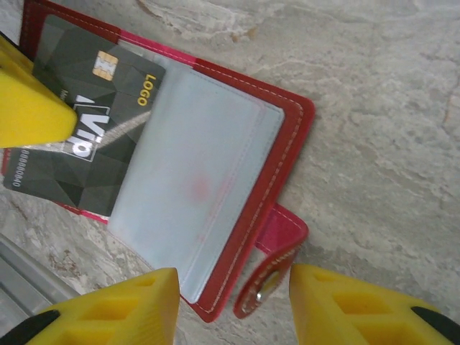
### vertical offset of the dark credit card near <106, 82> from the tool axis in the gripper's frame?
Up by 55 mm

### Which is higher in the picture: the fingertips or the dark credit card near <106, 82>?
The dark credit card near <106, 82>

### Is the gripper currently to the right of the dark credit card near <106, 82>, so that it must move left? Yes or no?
Yes

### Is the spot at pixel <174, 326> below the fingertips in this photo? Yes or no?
Yes

